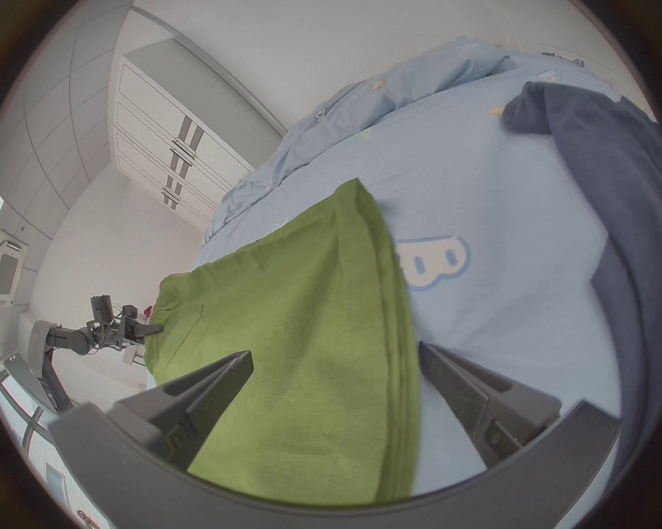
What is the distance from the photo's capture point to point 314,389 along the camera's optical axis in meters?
0.092

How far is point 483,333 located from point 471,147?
0.157 meters

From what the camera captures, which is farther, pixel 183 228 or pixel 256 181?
pixel 183 228

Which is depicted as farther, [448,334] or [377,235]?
[377,235]

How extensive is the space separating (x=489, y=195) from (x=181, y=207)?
2543 millimetres

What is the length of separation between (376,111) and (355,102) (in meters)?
0.066

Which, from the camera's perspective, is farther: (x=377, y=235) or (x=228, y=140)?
(x=228, y=140)

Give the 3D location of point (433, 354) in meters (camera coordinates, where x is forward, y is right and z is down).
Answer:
(0.066, 0.045, 0.039)

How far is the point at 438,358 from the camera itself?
6.3 centimetres

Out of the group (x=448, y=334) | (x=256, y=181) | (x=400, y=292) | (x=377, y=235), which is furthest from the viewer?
(x=256, y=181)

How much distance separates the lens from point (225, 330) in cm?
17.0

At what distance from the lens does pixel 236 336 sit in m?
0.152

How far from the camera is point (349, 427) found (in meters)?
0.069

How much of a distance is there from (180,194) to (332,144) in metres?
2.007

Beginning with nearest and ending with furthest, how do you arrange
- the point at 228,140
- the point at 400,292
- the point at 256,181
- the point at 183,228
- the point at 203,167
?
1. the point at 400,292
2. the point at 256,181
3. the point at 228,140
4. the point at 203,167
5. the point at 183,228

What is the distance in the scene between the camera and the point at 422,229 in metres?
0.113

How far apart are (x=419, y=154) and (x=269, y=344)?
22.2 centimetres

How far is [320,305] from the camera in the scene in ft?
0.403

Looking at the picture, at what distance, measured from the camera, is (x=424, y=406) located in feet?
0.205

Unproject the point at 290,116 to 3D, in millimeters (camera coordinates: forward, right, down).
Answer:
(1149, -314, -1180)

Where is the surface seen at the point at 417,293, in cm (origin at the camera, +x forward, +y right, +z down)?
(9.4, 4.9, 1.6)

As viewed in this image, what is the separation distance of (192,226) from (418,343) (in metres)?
2.807

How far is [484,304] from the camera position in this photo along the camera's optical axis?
69mm
